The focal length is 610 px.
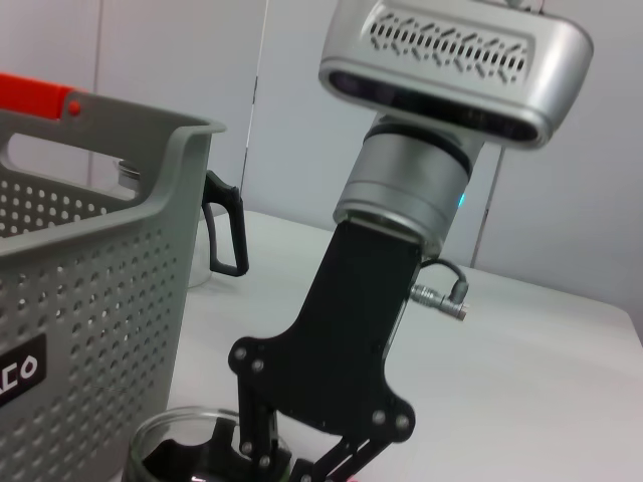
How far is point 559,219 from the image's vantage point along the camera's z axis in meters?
0.859

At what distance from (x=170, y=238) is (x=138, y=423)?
0.352 ft

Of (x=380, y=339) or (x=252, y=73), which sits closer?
(x=380, y=339)

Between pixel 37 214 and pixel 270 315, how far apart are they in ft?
0.781

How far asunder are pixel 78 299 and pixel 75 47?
0.406 m

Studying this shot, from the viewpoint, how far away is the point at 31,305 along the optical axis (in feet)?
0.763

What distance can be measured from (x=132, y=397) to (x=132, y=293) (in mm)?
64

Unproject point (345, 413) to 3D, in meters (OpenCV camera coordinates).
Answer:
(0.012, 0.069, 0.252)

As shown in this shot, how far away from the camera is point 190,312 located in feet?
1.844

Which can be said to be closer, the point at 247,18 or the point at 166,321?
the point at 166,321

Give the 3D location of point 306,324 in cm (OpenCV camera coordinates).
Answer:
(-0.3, 3.4, 25.9)

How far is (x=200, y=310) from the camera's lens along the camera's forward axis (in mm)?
571

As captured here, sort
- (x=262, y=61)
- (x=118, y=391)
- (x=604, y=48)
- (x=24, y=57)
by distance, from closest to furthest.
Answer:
(x=118, y=391) < (x=24, y=57) < (x=604, y=48) < (x=262, y=61)

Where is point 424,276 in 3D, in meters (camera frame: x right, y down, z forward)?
(0.144, 0.041, 0.803)

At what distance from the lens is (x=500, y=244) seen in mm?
891

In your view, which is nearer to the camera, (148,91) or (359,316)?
(359,316)

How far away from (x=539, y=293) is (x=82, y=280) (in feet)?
2.293

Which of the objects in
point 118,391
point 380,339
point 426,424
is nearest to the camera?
point 380,339

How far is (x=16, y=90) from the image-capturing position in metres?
0.412

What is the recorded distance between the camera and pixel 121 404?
31.7 cm

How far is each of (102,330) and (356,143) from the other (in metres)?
0.691

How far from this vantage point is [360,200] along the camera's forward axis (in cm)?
26.0

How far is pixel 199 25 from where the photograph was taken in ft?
2.552
